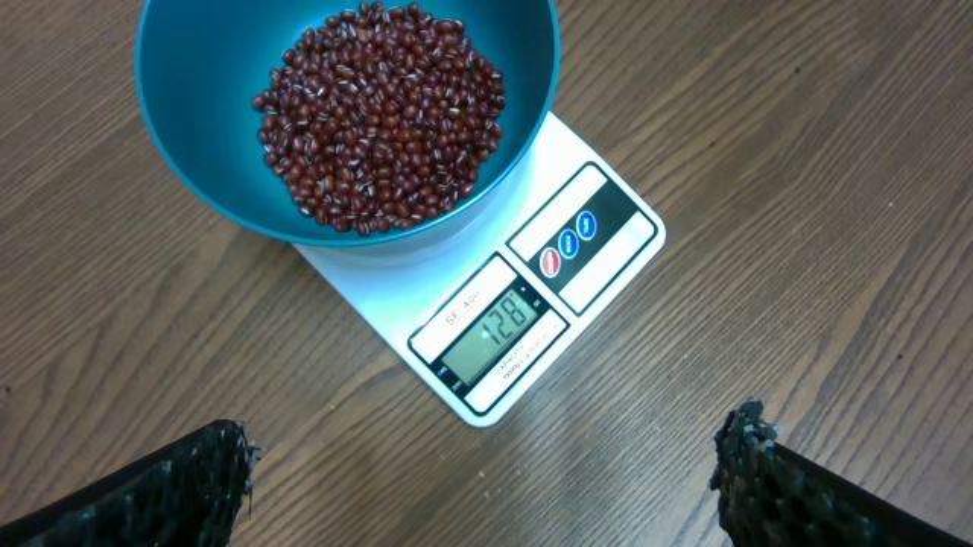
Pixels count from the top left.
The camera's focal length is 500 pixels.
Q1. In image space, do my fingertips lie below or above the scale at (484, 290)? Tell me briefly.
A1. The fingertips appear below the scale at (484, 290) in the photo.

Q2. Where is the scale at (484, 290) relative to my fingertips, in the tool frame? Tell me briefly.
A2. Go 0.2 centimetres left, 5.0 centimetres down and 15.9 centimetres forward.

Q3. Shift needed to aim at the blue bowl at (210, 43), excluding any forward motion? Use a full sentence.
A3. Along its own axes, the gripper should go toward the blue bowl by 12.8 centimetres left and 6.9 centimetres up.

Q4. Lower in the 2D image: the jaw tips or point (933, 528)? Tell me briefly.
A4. Point (933, 528) is lower in the 2D image.

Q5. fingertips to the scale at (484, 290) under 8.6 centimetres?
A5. no

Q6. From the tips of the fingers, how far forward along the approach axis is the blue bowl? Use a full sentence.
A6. The axial distance from the jaws to the blue bowl is 17.8 centimetres.

